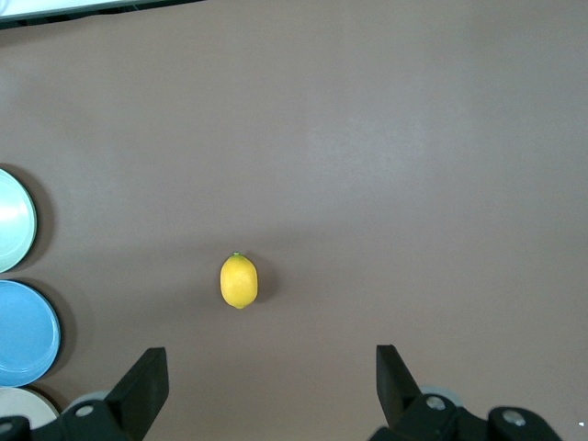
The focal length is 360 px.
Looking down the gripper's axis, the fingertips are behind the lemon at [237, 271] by 40.3cm.
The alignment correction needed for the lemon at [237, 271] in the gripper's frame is 8.0cm left and 6.7cm down.
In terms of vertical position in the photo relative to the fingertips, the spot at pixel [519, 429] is further down.
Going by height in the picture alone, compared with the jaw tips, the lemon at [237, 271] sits higher.
